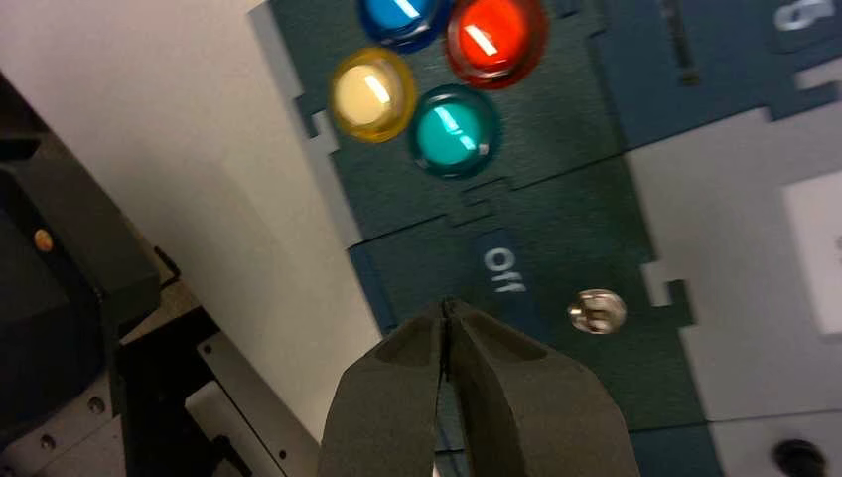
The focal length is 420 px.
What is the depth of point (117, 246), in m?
0.198
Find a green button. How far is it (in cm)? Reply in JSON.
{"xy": [448, 126], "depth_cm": 14.0}
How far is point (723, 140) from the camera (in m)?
0.124
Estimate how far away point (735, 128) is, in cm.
12.3
